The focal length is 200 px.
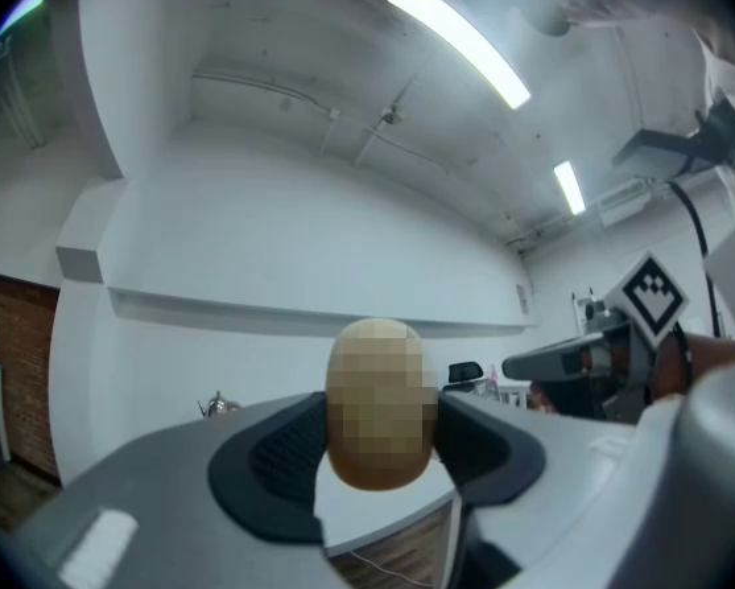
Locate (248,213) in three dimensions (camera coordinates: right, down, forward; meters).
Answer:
(-0.764, -0.524, 1.132)

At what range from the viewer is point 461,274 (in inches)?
82.00

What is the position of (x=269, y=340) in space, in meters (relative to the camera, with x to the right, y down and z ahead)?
(-0.595, 0.274, 1.128)

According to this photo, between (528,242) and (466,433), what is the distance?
4.430 metres

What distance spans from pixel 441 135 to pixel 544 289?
344.3cm

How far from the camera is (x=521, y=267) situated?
3361mm

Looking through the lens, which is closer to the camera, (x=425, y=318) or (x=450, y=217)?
(x=425, y=318)

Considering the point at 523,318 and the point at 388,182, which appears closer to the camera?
the point at 388,182

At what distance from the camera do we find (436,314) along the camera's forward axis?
1.673m

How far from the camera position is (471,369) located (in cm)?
151.0

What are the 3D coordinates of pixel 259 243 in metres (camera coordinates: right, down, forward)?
(-0.659, -0.312, 1.118)

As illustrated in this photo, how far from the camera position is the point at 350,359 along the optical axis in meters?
0.088

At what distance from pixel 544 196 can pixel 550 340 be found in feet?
8.430

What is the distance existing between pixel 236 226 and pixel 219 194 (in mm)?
286

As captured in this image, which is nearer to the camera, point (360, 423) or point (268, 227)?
point (360, 423)

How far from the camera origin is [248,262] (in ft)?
3.467

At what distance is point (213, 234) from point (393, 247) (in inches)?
51.97

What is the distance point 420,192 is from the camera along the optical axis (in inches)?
85.98

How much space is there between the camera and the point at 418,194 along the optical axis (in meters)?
2.149

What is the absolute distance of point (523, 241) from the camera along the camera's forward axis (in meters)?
3.083

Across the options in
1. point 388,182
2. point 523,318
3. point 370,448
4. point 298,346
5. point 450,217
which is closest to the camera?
point 370,448

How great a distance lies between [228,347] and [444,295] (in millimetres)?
1756

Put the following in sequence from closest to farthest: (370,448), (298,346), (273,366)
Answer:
1. (370,448)
2. (273,366)
3. (298,346)
